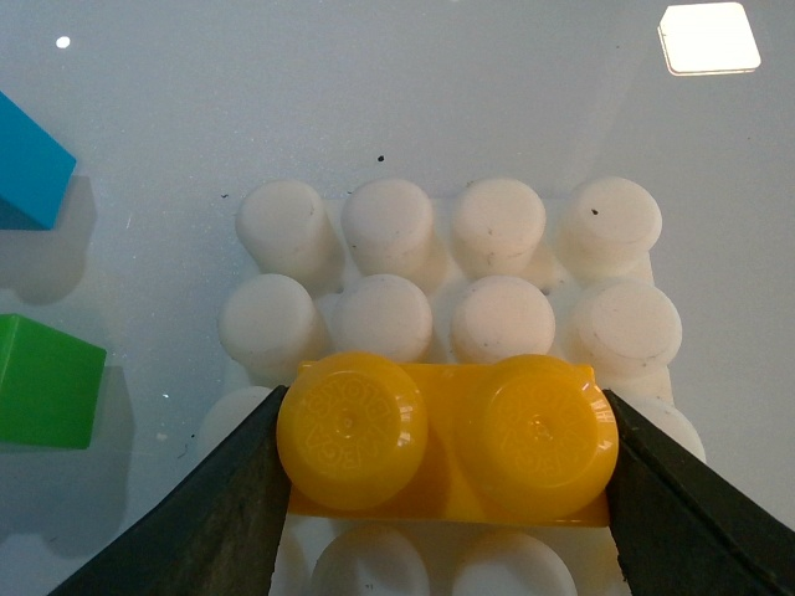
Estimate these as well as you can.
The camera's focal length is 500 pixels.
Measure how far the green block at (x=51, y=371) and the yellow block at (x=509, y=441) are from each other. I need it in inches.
4.7 inches.
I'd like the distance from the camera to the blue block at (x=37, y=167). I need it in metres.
0.164 metres.
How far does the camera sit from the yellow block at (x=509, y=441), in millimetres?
77 millimetres.
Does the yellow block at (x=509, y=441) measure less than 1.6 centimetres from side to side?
No.
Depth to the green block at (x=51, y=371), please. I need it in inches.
5.0 inches.
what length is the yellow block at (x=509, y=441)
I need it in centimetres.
5.5 centimetres.
